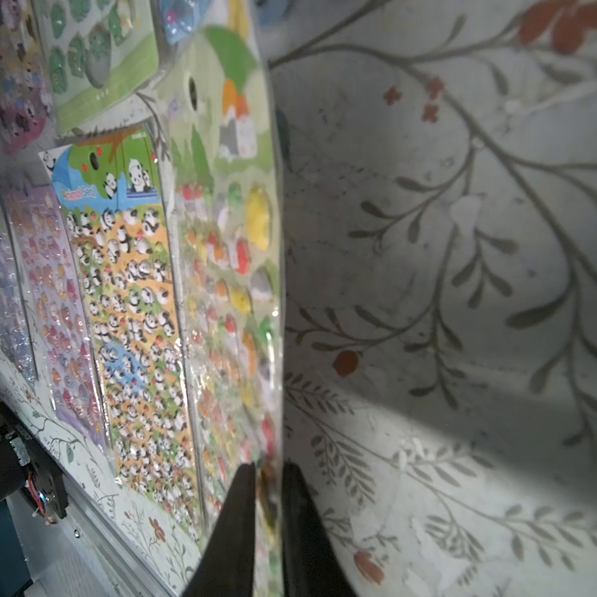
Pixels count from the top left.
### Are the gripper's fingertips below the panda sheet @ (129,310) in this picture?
Yes

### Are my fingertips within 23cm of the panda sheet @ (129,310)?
Yes

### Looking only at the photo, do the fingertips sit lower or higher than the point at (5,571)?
Higher

